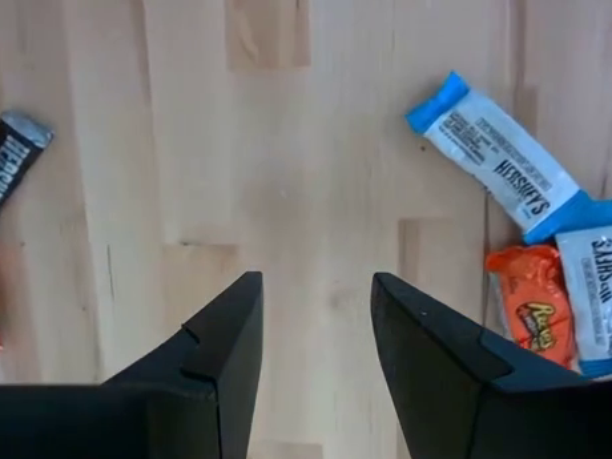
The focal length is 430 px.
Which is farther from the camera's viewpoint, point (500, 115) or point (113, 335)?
point (113, 335)

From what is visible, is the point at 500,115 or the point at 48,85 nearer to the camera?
the point at 500,115

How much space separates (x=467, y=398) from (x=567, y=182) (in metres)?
0.172

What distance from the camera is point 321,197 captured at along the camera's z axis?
232 millimetres

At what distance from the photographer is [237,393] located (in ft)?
0.245

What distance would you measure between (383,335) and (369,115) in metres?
0.150

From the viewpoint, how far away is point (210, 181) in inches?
9.27

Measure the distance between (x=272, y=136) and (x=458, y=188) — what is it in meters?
0.100

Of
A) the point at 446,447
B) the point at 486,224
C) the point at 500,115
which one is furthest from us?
the point at 486,224

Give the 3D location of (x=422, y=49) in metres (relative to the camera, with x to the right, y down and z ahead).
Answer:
(0.057, -0.088, 0.214)

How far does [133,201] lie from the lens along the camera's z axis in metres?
0.242

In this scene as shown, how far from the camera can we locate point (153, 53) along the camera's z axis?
226 millimetres

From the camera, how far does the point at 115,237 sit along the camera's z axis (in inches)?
9.72

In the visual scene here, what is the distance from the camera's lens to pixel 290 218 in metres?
0.235

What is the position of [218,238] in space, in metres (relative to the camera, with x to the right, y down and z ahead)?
(-0.049, 0.005, 0.241)

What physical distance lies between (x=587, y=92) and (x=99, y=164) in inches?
10.05

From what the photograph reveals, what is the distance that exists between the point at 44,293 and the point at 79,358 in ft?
0.150

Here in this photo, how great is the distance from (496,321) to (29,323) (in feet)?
0.903

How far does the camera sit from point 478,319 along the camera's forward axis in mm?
235

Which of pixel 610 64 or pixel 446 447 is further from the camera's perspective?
pixel 610 64

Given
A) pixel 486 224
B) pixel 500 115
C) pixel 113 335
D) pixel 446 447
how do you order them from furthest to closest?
pixel 113 335
pixel 486 224
pixel 500 115
pixel 446 447

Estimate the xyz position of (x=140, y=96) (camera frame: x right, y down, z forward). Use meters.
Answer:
(-0.090, -0.072, 0.231)

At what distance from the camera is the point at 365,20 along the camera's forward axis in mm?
214
